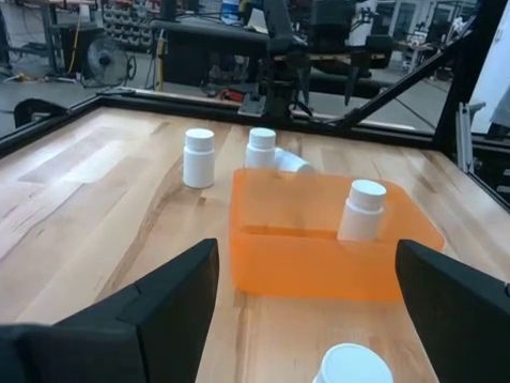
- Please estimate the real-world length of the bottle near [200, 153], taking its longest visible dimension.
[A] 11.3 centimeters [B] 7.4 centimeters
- B
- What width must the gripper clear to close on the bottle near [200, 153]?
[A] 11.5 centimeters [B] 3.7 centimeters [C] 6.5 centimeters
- B
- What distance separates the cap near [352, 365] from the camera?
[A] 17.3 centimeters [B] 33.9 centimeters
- A
